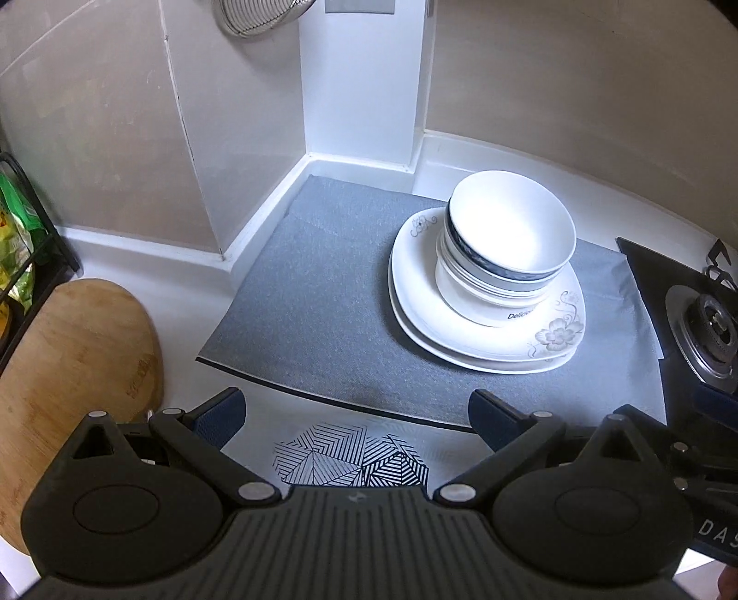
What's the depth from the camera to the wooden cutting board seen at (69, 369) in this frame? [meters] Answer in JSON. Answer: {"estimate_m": 0.274}
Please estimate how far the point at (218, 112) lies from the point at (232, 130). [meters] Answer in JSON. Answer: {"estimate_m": 0.030}
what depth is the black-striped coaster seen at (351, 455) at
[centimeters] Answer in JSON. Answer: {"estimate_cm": 26.3}
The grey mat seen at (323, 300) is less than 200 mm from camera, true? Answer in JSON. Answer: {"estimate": false}
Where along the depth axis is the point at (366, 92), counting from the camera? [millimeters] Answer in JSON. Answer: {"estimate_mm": 389}
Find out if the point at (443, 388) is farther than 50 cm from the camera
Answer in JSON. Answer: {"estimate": false}
